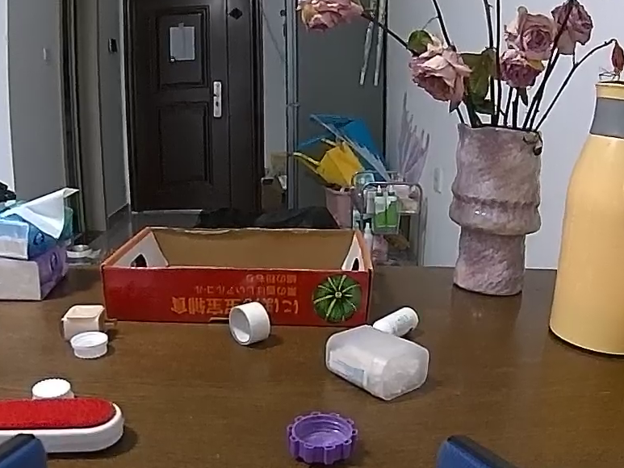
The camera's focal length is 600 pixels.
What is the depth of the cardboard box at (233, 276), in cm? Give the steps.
Actual size ≈ 32.2 cm
Edge pixels: (102, 274), (370, 279)
Apparent size = √((370 - 102)² + (279 - 274)²) = 268 px
Distance = focal length × actual size / apparent size = 600 × 32.2 / 268 = 72.1 cm
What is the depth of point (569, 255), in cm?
63.5
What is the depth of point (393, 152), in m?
2.945
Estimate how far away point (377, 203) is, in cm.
220.6
